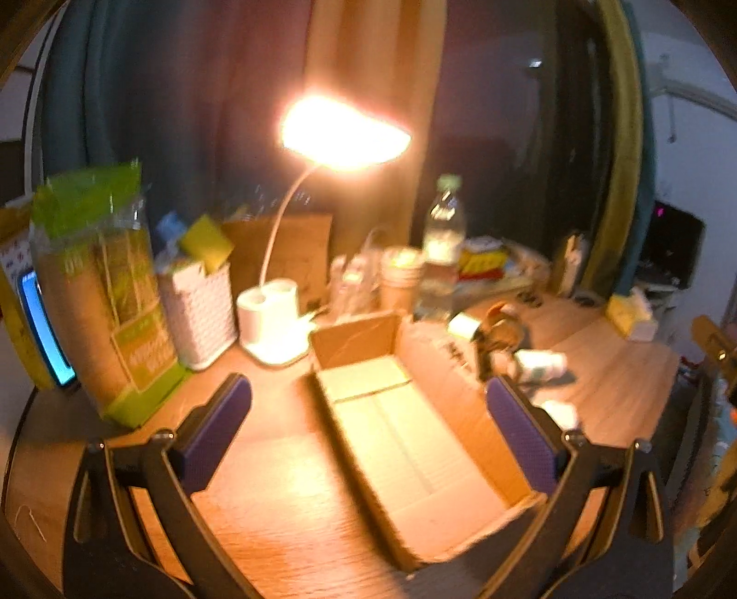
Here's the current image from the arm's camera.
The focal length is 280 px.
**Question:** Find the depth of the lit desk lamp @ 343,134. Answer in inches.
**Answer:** Approx. 8.8 inches.

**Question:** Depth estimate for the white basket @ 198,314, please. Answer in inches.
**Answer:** Approx. 11.6 inches.

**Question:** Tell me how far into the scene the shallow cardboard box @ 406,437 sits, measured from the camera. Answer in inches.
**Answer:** Approx. 10.2 inches.

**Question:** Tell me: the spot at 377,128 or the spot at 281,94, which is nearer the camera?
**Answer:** The spot at 377,128.

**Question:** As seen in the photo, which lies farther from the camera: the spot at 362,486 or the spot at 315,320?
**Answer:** The spot at 315,320.

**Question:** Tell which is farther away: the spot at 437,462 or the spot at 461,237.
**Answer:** The spot at 461,237.

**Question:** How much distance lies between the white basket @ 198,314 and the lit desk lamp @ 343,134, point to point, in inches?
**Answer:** Approx. 10.0 inches.

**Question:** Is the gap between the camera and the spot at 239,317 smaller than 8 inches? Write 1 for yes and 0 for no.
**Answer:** 0

